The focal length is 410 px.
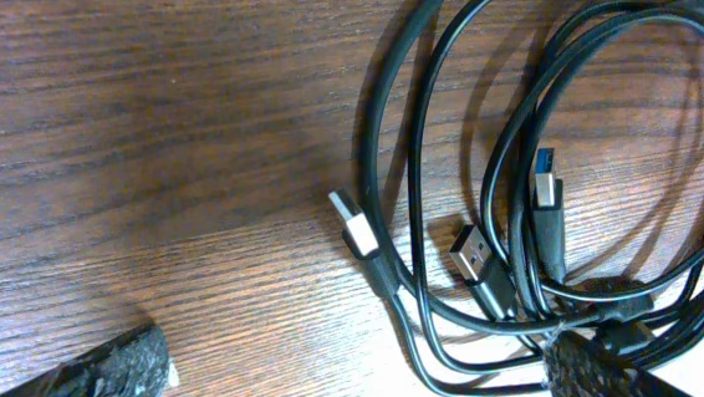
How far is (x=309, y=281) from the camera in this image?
4.29 inches

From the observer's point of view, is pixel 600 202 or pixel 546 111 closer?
pixel 546 111

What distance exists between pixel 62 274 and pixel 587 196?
6.13 inches

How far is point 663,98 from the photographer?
0.142 m

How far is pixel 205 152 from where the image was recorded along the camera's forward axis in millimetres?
92

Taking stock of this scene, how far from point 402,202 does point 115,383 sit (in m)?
0.077

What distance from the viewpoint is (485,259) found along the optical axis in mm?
125

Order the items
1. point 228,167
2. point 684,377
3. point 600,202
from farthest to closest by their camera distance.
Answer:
point 684,377 → point 600,202 → point 228,167

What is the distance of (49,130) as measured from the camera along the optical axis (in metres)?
0.081

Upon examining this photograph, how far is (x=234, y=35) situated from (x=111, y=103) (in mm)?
29

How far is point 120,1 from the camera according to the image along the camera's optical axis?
8.0 centimetres

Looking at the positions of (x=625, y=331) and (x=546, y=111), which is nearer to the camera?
(x=546, y=111)

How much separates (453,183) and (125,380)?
9.3 cm

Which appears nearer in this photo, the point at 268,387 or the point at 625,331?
the point at 268,387

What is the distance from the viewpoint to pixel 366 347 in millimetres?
121

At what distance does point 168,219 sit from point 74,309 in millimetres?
28

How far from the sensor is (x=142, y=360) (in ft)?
0.278

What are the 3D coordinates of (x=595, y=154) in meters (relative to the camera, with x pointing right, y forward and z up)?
(0.084, 0.136, 0.015)

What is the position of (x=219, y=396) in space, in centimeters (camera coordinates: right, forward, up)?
(-3.5, 10.7, -5.3)

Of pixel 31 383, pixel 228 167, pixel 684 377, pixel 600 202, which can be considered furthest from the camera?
pixel 684 377

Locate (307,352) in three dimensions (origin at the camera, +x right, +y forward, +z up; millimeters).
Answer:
(-12, 114, -44)

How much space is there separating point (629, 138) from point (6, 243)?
181mm

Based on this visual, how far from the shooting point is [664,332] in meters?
0.158
